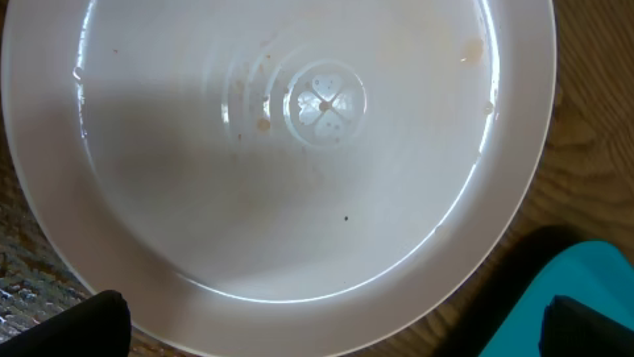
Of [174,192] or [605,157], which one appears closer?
[174,192]

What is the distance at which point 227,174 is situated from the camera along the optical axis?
159mm

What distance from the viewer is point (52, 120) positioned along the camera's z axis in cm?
12.6

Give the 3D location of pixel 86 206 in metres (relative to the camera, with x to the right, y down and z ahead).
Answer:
(-0.072, 0.009, 0.137)

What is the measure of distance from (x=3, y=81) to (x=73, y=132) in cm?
2.6

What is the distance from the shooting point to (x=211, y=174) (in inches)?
6.18

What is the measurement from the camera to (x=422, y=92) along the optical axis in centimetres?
17.8

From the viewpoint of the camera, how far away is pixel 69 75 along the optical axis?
0.425 feet

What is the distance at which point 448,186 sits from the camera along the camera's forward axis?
19.2 centimetres

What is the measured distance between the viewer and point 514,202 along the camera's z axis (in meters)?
0.18

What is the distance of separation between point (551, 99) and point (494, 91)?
23 millimetres

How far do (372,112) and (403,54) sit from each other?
2.7 cm

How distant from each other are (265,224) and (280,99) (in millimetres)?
49

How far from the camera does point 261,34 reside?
0.15 metres

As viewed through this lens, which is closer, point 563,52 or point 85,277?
point 85,277

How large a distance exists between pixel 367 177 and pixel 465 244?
0.06 metres

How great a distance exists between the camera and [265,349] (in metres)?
0.16

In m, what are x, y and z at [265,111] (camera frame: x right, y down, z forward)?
(-0.019, -0.025, 0.159)

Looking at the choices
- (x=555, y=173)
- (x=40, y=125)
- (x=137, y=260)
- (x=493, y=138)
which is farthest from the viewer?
(x=555, y=173)

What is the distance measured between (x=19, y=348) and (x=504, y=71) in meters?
0.18

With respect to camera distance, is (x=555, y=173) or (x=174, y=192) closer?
(x=174, y=192)

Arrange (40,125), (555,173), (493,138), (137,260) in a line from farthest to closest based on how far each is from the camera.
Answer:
1. (555,173)
2. (493,138)
3. (137,260)
4. (40,125)

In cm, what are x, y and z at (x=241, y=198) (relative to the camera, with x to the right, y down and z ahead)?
(-2.8, 0.7, 16.3)
